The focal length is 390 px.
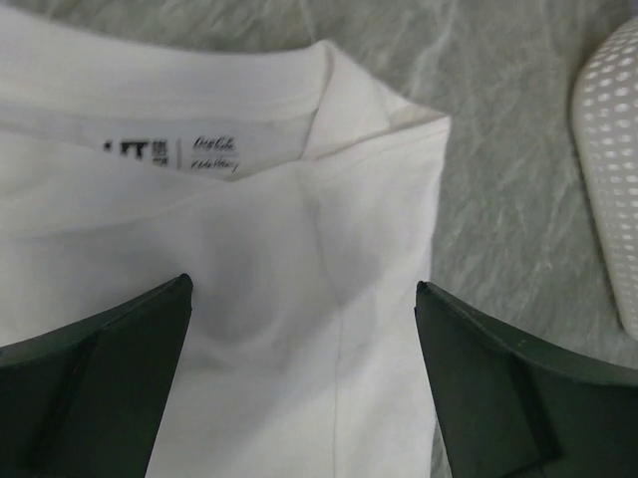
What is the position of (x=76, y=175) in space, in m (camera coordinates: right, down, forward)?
(-0.084, -0.023, 0.135)

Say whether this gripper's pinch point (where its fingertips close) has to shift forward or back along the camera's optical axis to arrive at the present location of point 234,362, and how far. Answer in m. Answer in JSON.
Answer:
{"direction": "forward", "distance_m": 0.022}

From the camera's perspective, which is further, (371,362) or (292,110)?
(371,362)

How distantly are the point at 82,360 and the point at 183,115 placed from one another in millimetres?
104

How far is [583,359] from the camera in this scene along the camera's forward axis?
0.077 m

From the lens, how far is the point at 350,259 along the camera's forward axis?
0.204m

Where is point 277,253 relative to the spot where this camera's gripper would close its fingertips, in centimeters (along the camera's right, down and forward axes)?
(-1.2, -1.2, 3.1)

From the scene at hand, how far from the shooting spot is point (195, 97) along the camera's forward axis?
0.156 metres

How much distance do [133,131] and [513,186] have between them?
25.5 centimetres

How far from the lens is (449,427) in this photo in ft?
0.362

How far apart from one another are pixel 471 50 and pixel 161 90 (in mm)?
199

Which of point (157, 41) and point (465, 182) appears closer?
point (157, 41)

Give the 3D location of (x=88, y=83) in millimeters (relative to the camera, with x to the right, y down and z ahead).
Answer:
(-80, -56, 135)

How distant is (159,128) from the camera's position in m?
0.149

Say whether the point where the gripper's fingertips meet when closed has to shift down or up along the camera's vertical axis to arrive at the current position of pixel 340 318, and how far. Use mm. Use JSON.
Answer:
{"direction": "down", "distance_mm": 22}

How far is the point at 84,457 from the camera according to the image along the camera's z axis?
0.273 ft

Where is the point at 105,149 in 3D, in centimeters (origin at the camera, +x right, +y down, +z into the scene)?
(-7.6, -3.3, 13.9)

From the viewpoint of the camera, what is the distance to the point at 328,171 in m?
0.193

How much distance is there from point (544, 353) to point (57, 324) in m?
0.147

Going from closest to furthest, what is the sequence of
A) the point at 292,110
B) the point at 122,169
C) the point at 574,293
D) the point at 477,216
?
the point at 122,169 → the point at 292,110 → the point at 477,216 → the point at 574,293

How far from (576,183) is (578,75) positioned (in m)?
0.091

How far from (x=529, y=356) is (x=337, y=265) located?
127 mm

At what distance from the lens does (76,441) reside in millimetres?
80

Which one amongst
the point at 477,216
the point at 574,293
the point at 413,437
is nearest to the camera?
the point at 413,437

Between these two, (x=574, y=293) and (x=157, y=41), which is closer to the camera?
(x=157, y=41)

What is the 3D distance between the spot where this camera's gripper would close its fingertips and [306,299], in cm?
4.2

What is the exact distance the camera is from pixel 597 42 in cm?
34.7
